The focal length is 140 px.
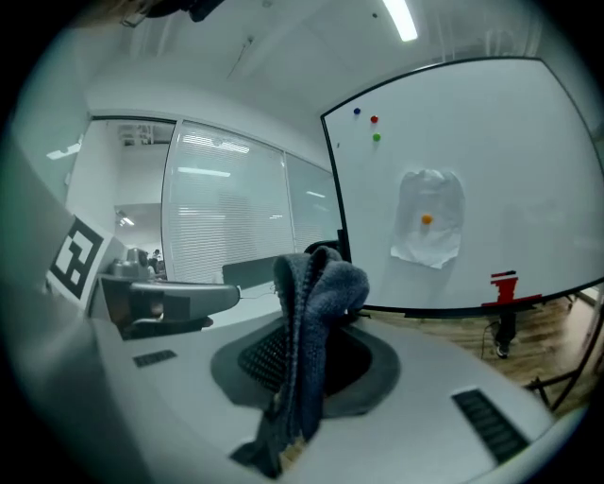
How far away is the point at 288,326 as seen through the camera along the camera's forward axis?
73mm

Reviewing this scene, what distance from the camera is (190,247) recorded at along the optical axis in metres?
0.946

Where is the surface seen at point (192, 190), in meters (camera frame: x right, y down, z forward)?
(-0.972, -0.433, 0.980)

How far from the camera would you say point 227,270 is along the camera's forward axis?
1.120 meters

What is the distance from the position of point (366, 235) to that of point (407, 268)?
0.180m

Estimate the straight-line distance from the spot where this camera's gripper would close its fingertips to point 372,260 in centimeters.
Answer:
45.3

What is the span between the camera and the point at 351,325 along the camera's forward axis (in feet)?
0.249

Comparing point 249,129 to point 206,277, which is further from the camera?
point 249,129

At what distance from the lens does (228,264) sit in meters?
1.152

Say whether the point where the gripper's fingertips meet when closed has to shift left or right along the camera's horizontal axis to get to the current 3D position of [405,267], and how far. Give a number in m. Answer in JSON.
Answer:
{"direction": "right", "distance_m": 0.332}

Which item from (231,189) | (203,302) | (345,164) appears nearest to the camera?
(203,302)

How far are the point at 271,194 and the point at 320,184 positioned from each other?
1.057m

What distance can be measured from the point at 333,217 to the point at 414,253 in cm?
216.4

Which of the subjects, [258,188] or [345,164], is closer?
[345,164]

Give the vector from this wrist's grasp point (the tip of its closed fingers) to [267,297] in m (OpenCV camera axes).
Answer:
(-0.276, 0.349, 0.865)

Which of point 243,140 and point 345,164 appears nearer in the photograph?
point 345,164

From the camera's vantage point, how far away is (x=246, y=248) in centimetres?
129.8

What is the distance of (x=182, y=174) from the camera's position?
0.916 metres

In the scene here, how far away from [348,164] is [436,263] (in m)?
0.470

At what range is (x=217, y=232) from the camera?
1.120m

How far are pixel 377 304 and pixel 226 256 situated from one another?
1.181 metres

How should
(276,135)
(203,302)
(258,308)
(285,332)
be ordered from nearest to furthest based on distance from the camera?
(285,332) → (203,302) → (258,308) → (276,135)

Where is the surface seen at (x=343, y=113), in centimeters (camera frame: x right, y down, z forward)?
(16.2, -56.9, 50.0)

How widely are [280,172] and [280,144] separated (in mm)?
442

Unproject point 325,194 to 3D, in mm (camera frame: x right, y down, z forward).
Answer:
(318, -817, 2381)

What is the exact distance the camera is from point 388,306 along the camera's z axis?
1.483ft

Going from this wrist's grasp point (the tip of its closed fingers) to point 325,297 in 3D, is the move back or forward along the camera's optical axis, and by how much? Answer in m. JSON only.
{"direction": "back", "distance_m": 0.032}
